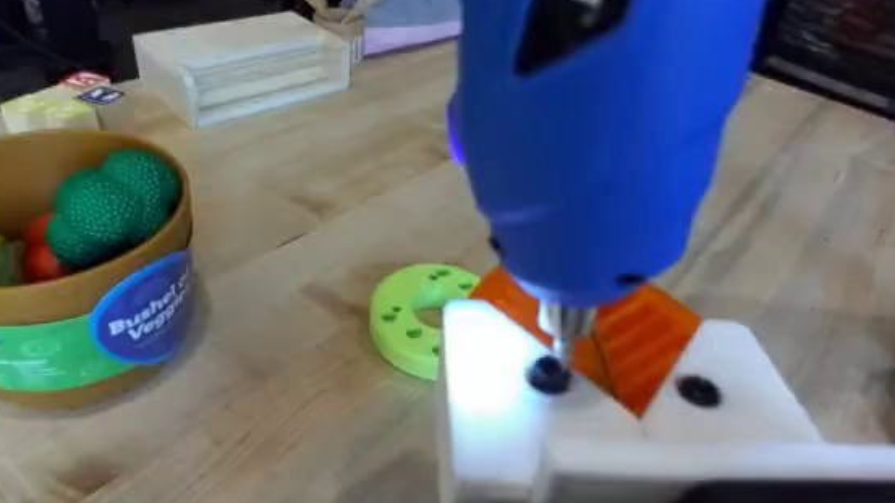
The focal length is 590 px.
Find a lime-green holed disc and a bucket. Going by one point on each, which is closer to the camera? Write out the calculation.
Lime-green holed disc: at (424, 285), depth ≈ 38.7 cm
Bucket: at (36, 340), depth ≈ 26.2 cm
Comparison: 26.2 < 38.7
Closer to the camera: bucket
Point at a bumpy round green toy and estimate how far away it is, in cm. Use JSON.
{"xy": [118, 196], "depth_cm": 29.3}
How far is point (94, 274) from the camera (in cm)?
25.3
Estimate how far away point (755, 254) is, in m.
0.493
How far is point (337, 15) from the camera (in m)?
0.672
